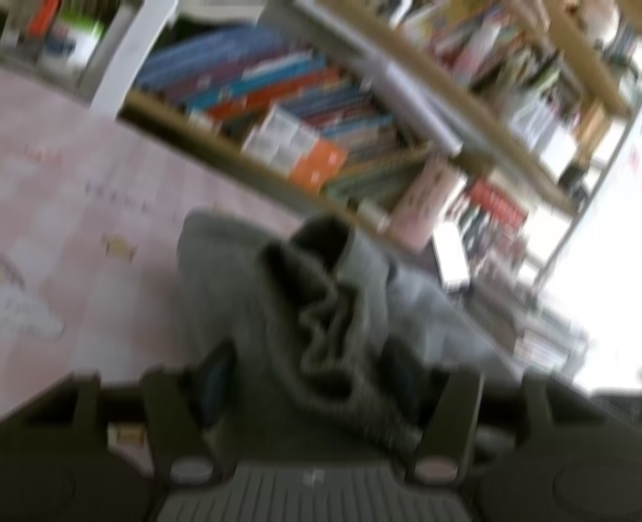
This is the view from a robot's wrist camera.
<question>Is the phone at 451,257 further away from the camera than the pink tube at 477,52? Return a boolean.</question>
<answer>True</answer>
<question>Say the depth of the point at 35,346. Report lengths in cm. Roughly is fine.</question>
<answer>~14 centimeters</answer>
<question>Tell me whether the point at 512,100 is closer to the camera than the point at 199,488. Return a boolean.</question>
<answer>False</answer>
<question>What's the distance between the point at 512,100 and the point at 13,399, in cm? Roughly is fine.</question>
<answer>~80 centimeters</answer>
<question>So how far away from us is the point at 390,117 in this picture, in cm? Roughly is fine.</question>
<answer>~69 centimeters</answer>
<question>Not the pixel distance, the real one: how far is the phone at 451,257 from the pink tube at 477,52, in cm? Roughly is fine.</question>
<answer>~39 centimeters</answer>
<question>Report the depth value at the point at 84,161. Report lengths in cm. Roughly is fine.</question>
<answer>~33 centimeters</answer>
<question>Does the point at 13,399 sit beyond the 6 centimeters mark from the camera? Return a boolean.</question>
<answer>True</answer>
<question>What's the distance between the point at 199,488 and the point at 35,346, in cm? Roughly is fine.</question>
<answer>~13 centimeters</answer>
